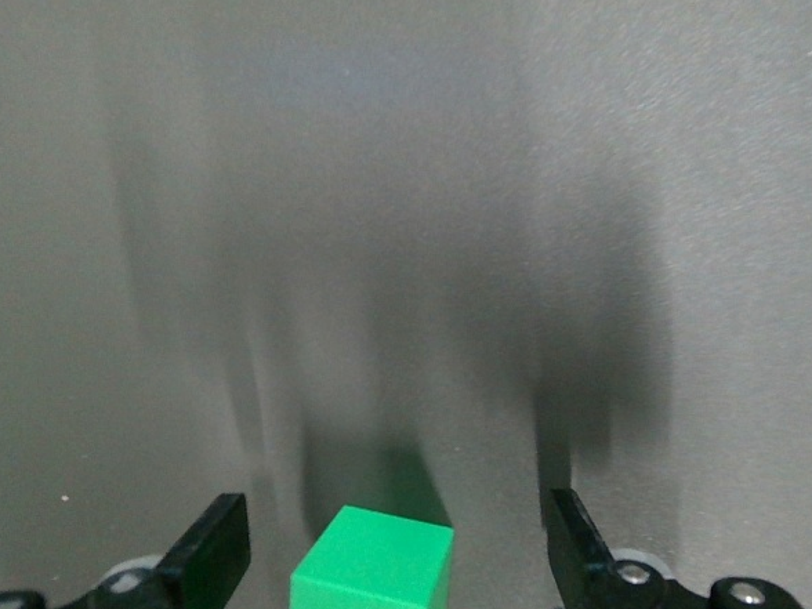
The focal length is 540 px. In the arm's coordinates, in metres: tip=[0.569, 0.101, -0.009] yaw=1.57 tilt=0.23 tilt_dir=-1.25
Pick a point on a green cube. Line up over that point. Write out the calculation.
Green cube: at (372, 591)
Where the gripper would land: (400, 528)
Error right in the picture ≈ 0.004 m
Error up in the picture ≈ 0.005 m, after correcting for the viewing angle (in raw pixels, the point is below the landing spot)
Picture right, in the arm's axes = (cos(yaw), sin(yaw)) = (cos(1.57), sin(1.57)) = (0.001, 1.000)
Picture up, in the arm's axes = (-sin(yaw), cos(yaw)) = (-1.000, 0.001)
Move = error right * picture right + error up * picture up = 0.004 * (0.001, 1.000) + 0.005 * (-1.000, 0.001) = (-0.005, 0.004) m
Goal = tip + move = (0.569, 0.101) + (-0.005, 0.004) = (0.564, 0.105) m
Distance to move = sqrt((-0.005)^2 + 0.004^2) = 0.006 m
Lined up already (within 0.02 m)? 0.006 < 0.02, so yes
